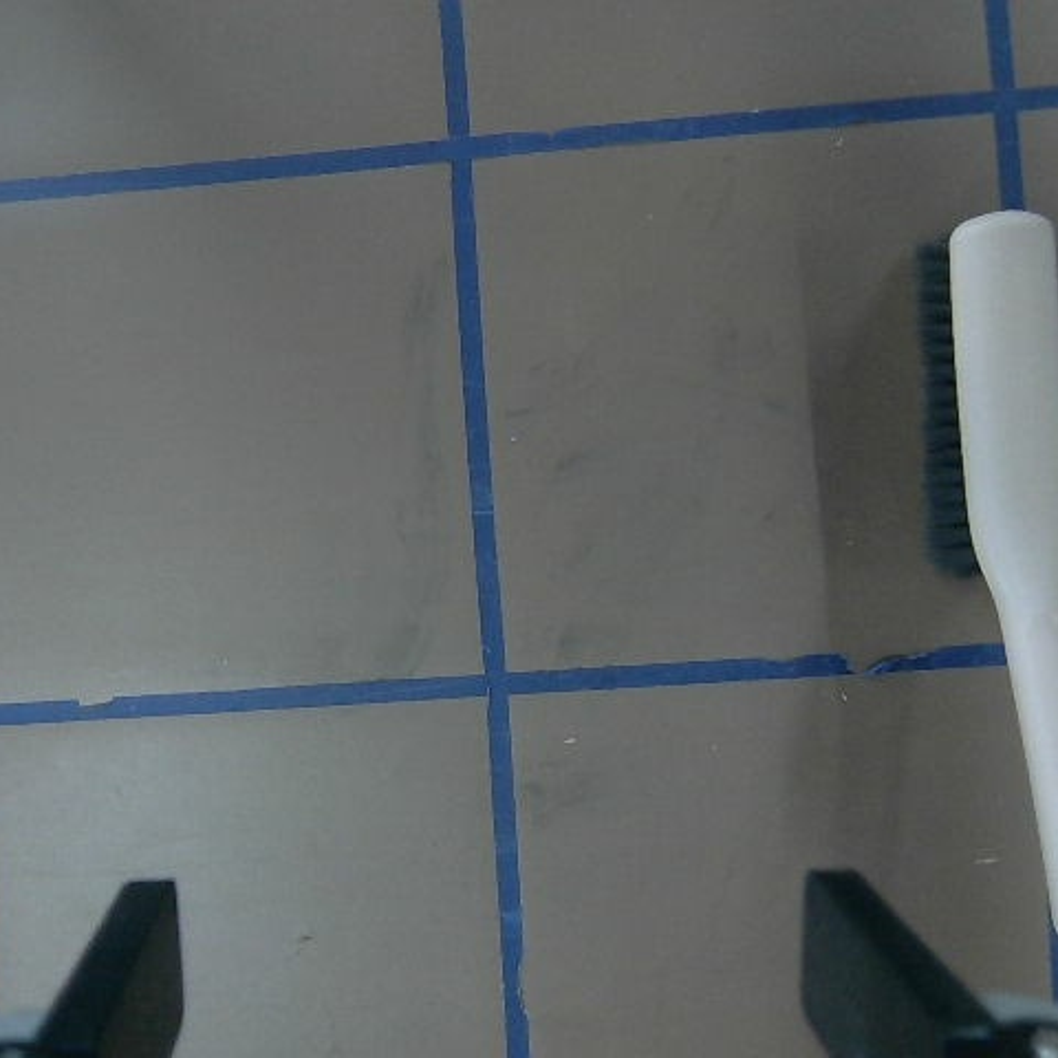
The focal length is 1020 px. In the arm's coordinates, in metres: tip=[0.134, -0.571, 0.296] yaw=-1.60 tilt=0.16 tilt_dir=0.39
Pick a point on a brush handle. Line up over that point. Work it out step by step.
Brush handle: pixel (1010, 375)
Spot straight below the gripper: (484, 693)
Offset right in the image ~ 0.204 m
Offset up in the image ~ 0.127 m
Image right, in the arm's axes = (cos(yaw), sin(yaw)) = (cos(-1.60), sin(-1.60)) = (-0.029, -1.000)
Image up, in the arm's axes = (-sin(yaw), cos(yaw)) = (1.000, -0.029)
Move = offset right * image right + offset up * image up = 0.204 * (-0.029, -1.000) + 0.127 * (1.000, -0.029) = (0.121, -0.208) m
Goal = tip + move = (0.134, -0.571) + (0.121, -0.208) = (0.255, -0.779) m
Distance to move = sqrt(0.121**2 + (-0.208)**2) = 0.241 m
Already lined up (within 0.02 m)? 0.241 >= 0.02, so no
